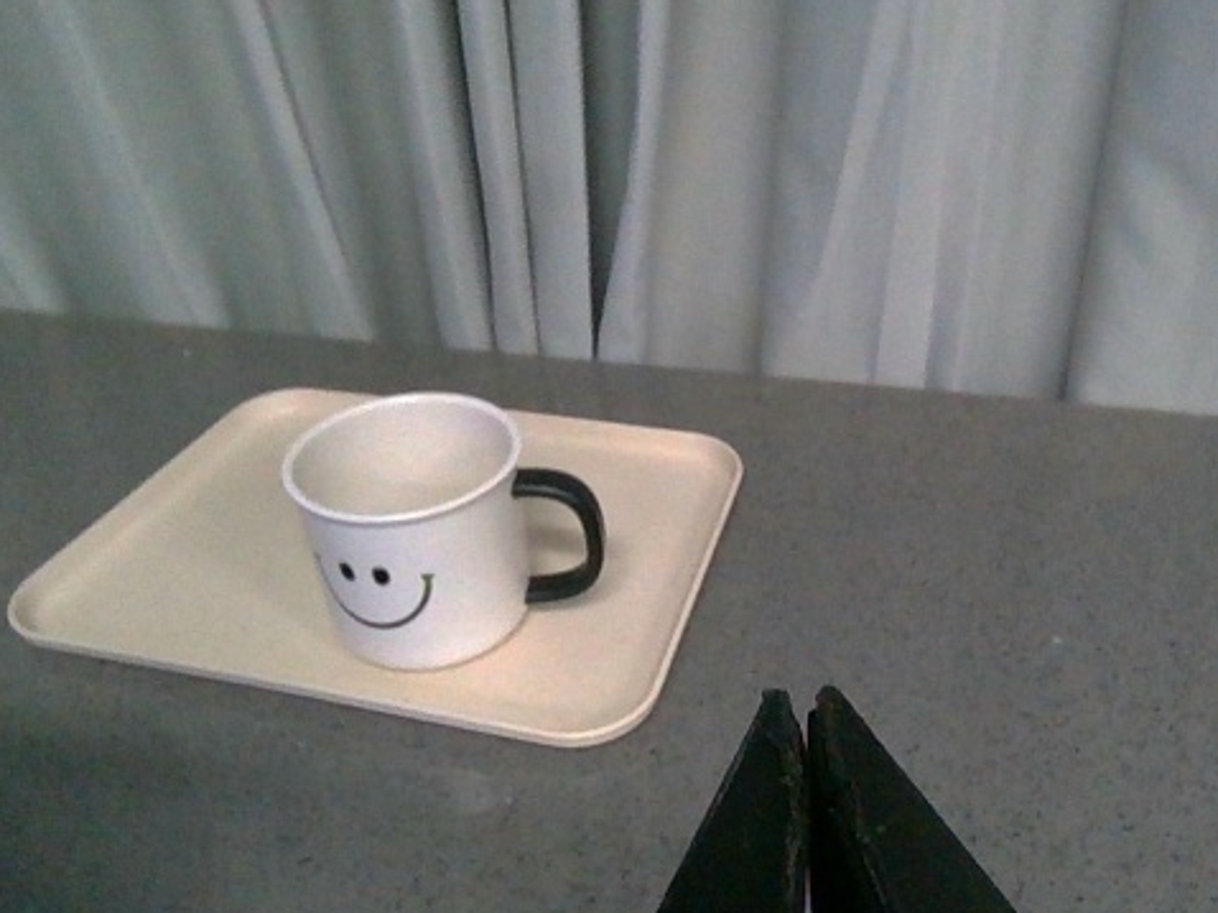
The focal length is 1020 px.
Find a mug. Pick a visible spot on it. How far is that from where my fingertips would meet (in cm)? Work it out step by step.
Where the fingertips would meet: at (801, 720), depth ≈ 10.0 cm
Mug: at (406, 485), depth ≈ 46.9 cm
Ahead = object depth - fingertip depth = 46.9 - 10.0 = 36.9 cm
Right of the fingertips ≈ -15.4 cm
Down from the fingertips ≈ -2.5 cm
Straight-line distance = √(ahead² + right² + down²) = √(36.9² + (-15.4)² + (-2.5)²) = 40.1 cm
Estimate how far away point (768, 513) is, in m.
0.54
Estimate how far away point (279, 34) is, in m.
0.60
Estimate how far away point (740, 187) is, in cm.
60.4
